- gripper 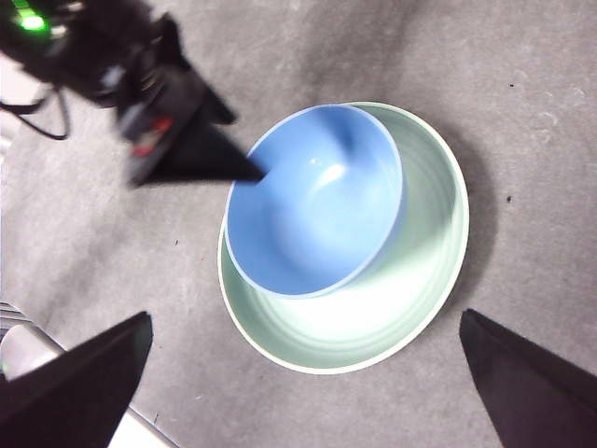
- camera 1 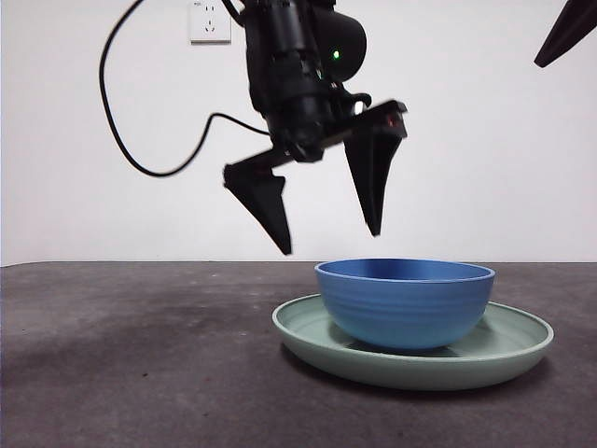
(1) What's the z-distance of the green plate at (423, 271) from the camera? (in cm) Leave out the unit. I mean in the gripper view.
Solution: 28
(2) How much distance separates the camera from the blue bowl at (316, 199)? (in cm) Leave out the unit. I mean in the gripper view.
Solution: 34
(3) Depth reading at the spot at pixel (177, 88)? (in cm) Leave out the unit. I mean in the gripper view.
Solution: 24
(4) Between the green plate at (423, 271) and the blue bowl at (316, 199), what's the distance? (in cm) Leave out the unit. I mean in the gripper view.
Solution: 11
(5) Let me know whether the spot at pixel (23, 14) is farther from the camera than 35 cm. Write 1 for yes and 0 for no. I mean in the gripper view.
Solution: 0
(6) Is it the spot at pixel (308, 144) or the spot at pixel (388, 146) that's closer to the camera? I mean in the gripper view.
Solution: spot at pixel (388, 146)
